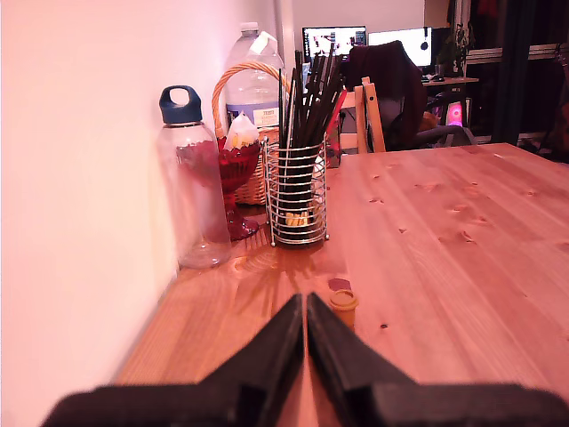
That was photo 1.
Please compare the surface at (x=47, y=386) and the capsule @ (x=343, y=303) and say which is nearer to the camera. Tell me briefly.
Looks like the surface at (x=47, y=386).
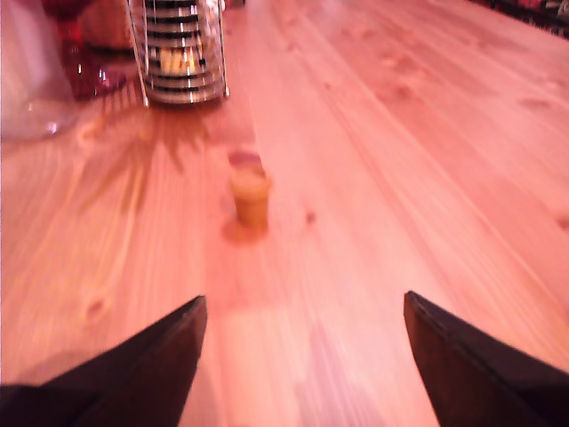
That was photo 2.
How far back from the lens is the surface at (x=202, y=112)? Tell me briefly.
The depth is 40.0 cm.
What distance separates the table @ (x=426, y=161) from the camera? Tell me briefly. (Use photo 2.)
Around 32.9 cm.
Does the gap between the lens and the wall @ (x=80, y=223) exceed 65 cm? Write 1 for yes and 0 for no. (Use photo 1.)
0
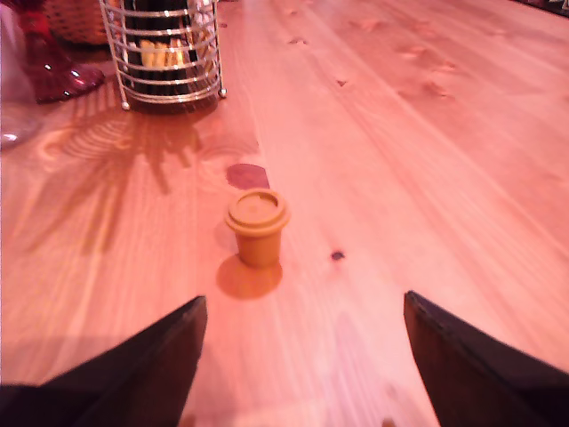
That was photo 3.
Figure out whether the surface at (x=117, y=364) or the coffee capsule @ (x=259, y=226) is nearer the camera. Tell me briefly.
The surface at (x=117, y=364) is in front.
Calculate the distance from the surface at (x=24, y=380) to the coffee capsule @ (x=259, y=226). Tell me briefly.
I get 10.6 cm.
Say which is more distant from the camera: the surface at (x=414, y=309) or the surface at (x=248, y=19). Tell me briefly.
I'd go with the surface at (x=248, y=19).
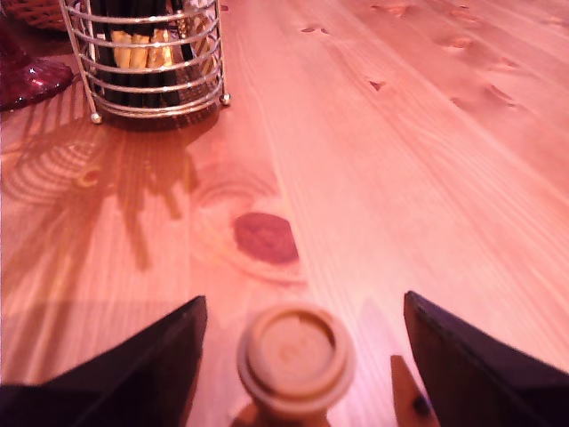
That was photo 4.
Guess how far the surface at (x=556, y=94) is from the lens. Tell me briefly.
Around 29.7 cm.
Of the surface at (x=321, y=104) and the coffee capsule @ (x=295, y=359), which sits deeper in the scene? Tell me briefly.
The surface at (x=321, y=104) is further.
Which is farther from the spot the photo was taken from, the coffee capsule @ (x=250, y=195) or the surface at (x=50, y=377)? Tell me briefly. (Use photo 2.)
The coffee capsule @ (x=250, y=195) sits farther back.
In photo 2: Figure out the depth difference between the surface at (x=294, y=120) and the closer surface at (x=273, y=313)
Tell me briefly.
Roughly 17.9 cm.
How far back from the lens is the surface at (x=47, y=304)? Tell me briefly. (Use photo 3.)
I'd estimate 17.9 cm.
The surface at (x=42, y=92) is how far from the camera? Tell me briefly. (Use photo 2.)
Close to 35.9 cm.
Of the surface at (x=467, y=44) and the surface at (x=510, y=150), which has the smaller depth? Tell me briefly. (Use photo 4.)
The surface at (x=510, y=150), I think.
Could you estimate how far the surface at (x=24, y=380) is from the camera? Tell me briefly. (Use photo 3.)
Maybe 15.0 cm.
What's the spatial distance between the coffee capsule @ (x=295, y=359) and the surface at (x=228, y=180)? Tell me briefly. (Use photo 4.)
They're about 12.9 cm apart.
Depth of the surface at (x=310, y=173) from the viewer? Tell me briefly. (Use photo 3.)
The camera is 26.4 cm from the surface at (x=310, y=173).
